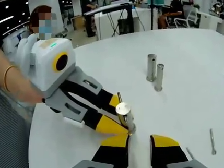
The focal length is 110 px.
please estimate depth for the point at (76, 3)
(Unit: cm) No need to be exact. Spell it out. three hundred seventy-nine centimetres
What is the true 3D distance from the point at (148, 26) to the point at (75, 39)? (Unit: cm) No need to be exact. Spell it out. two hundred sixty-three centimetres
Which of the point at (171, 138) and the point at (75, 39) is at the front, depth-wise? the point at (171, 138)
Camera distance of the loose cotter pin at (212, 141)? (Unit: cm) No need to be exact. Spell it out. eleven centimetres
